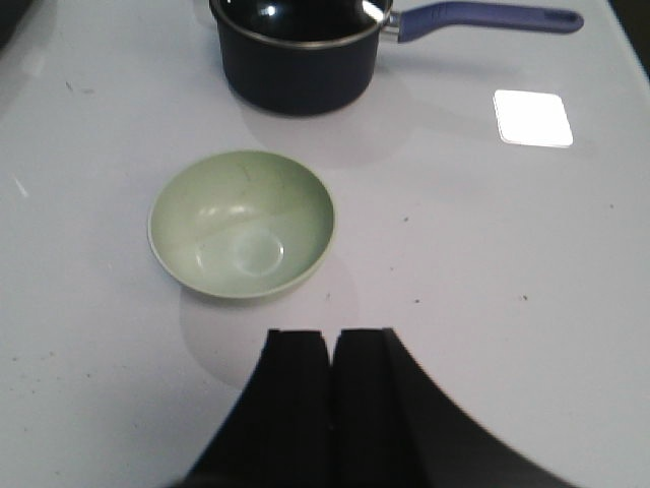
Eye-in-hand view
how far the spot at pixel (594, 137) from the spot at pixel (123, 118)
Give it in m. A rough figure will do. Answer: around 0.47 m
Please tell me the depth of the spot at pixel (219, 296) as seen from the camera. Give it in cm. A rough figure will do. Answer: around 35 cm
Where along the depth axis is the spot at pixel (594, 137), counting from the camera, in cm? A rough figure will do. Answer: around 52 cm
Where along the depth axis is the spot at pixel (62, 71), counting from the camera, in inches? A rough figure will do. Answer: around 21 in
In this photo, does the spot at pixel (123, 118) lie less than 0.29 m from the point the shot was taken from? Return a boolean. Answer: false
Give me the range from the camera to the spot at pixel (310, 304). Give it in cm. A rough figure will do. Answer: around 39 cm
